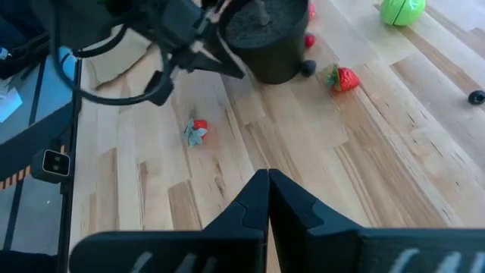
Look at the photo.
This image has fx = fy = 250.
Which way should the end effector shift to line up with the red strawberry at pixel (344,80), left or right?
Hmm, right.
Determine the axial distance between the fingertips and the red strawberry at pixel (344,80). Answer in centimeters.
Around 22.1 centimeters to go.
